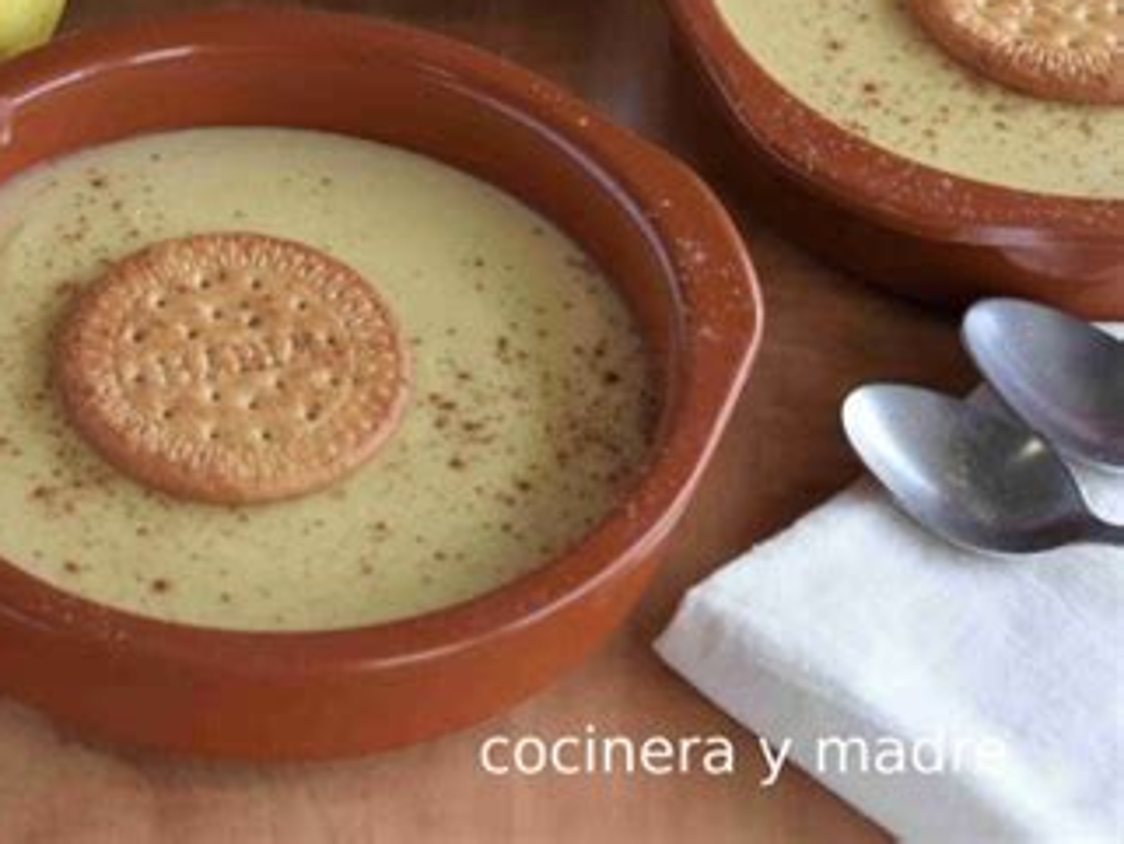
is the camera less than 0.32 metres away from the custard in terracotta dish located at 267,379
nope
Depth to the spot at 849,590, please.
0.664 metres
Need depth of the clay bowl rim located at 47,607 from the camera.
0.618 metres
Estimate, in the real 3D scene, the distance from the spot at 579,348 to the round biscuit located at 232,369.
0.067 metres
